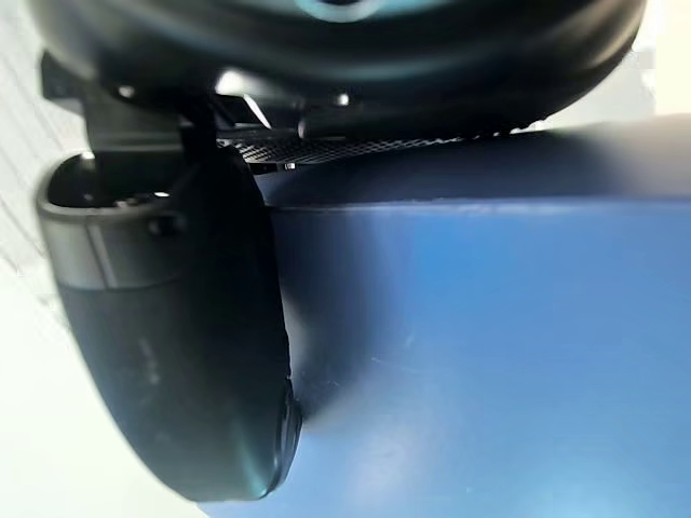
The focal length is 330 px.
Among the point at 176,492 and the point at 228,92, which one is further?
the point at 176,492

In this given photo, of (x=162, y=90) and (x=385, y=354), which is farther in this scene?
(x=385, y=354)

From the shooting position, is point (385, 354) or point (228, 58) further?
point (385, 354)

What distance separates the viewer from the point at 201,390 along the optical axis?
64mm

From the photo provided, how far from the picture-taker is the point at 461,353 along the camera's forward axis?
0.213 feet

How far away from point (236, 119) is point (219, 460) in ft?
0.229

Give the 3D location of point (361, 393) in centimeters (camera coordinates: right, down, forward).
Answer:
(0.2, 3.2, 8.1)

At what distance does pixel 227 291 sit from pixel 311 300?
2.1cm

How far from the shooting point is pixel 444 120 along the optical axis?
2.63 inches

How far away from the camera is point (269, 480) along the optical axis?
3.07 inches

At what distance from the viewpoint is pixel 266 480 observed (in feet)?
0.254

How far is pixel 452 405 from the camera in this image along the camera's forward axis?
70 millimetres

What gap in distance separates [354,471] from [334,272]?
74 millimetres

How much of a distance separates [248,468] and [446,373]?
0.049 meters

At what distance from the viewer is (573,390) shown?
0.058 meters

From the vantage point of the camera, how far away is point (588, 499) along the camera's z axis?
0.211 feet

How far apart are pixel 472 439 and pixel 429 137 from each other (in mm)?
68

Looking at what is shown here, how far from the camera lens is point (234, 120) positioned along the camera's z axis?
2.43 inches

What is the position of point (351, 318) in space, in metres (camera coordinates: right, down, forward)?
(0.000, 0.012, 0.072)

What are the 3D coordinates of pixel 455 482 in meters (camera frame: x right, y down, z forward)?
(0.026, 0.055, 0.082)
